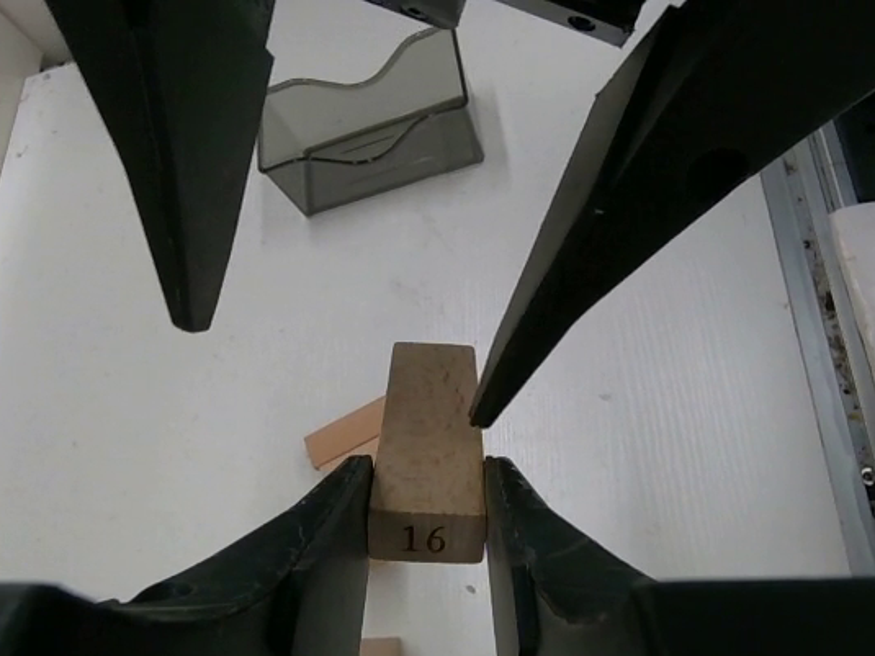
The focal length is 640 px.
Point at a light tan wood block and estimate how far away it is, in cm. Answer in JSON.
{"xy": [426, 498], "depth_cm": 13.2}
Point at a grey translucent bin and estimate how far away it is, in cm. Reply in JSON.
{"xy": [339, 146], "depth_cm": 53.1}
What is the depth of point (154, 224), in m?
0.118
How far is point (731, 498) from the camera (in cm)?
36.0
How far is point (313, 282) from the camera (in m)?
0.494
